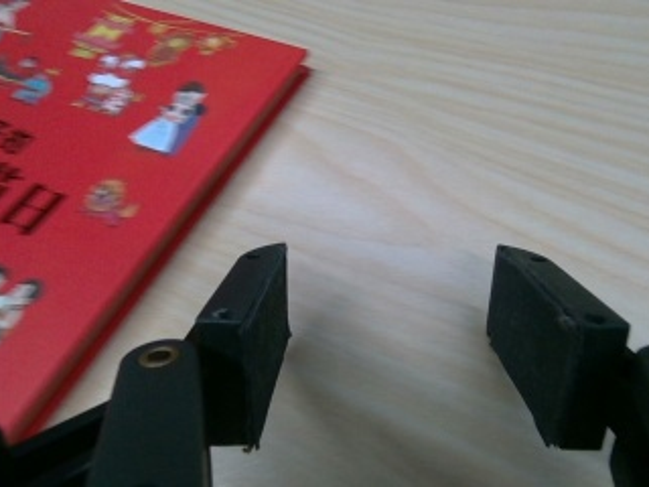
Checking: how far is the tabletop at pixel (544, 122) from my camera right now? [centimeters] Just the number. 14.0
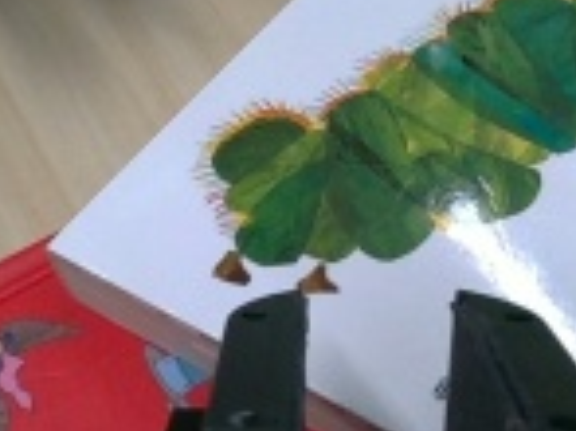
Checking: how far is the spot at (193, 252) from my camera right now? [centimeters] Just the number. 14.1
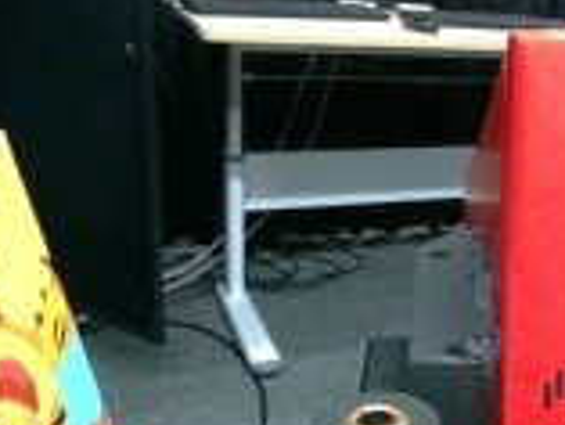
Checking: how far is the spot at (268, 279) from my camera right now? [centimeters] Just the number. 224.6
